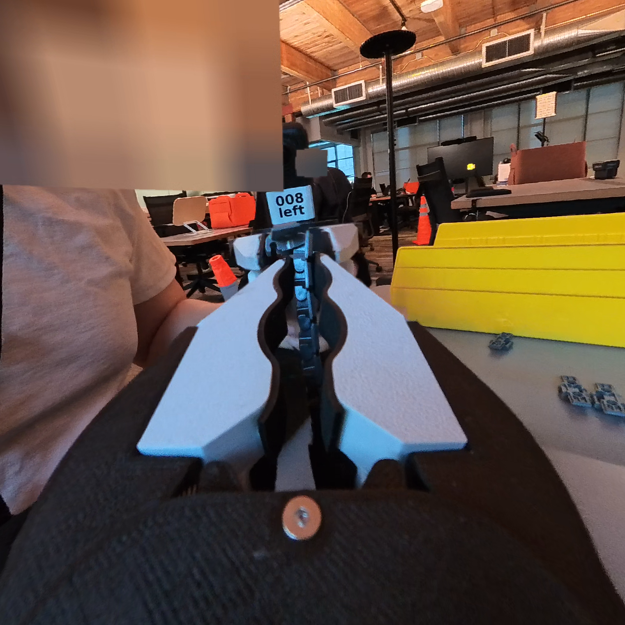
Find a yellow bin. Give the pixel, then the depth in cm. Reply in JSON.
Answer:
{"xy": [553, 277], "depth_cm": 31.6}

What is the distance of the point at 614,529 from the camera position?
0.553 ft

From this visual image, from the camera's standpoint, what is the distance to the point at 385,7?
419.9 centimetres

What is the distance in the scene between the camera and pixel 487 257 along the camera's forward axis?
337 mm

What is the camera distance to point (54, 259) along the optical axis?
23.7 cm

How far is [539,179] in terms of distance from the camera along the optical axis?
2.203 metres

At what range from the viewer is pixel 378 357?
0.085 meters

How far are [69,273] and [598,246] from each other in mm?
435

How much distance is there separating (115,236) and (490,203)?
4.832 feet

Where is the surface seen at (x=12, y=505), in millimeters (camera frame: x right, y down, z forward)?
(-195, 124, 222)

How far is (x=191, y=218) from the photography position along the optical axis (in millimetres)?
2818

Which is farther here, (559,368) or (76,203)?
(559,368)

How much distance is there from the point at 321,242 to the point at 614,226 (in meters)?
0.481

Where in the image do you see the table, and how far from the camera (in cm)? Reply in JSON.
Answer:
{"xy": [617, 512], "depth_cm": 17.6}

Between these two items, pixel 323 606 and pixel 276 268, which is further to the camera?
pixel 276 268

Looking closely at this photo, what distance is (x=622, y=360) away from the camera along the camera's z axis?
297 millimetres

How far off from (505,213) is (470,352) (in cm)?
141.4

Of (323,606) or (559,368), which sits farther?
(559,368)

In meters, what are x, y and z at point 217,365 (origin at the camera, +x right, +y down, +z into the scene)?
(-0.024, 0.013, 0.083)
